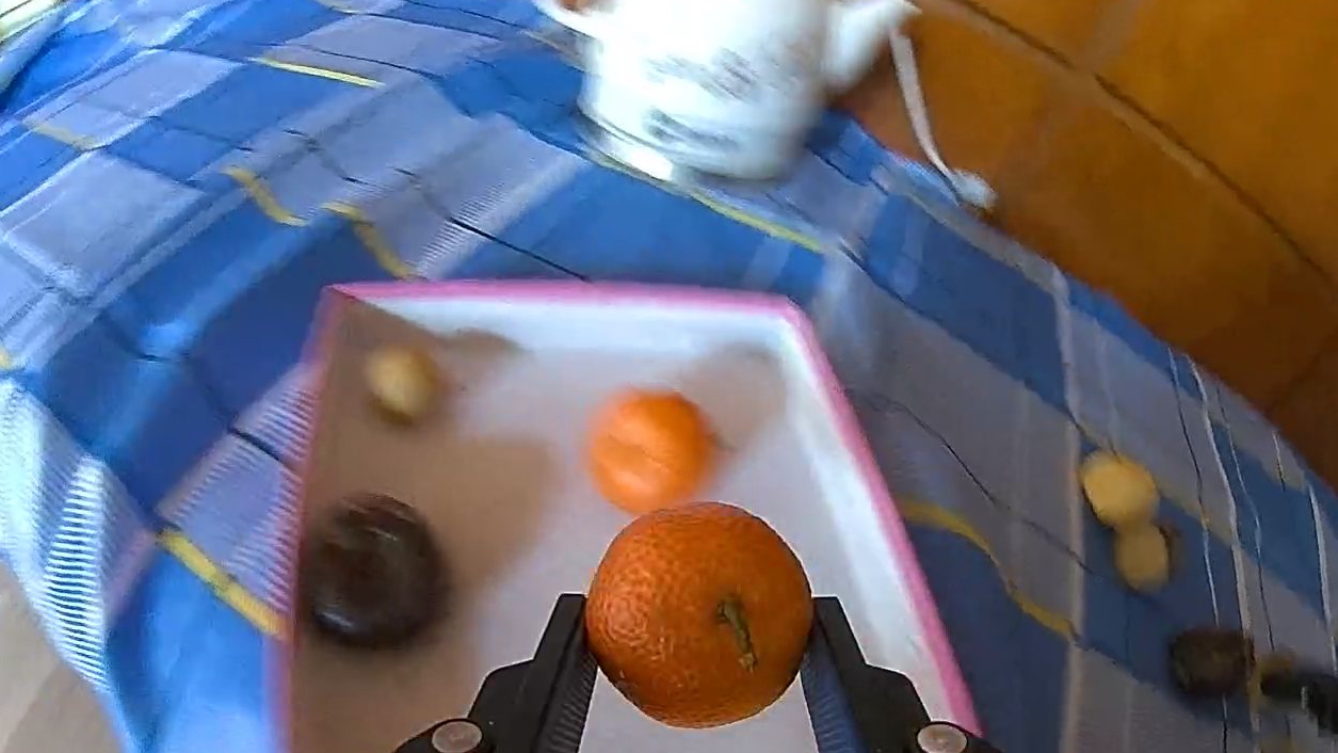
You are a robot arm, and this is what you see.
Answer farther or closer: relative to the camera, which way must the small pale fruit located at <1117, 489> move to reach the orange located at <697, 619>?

Closer.

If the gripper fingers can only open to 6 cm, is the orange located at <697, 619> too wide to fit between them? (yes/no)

No.

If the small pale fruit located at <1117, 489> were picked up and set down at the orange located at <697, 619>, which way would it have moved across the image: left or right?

Left.

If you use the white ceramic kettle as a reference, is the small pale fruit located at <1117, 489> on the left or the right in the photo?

Right.

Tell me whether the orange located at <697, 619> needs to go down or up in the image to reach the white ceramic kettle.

Up.

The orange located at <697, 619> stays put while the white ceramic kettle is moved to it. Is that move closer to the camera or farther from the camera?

Closer.

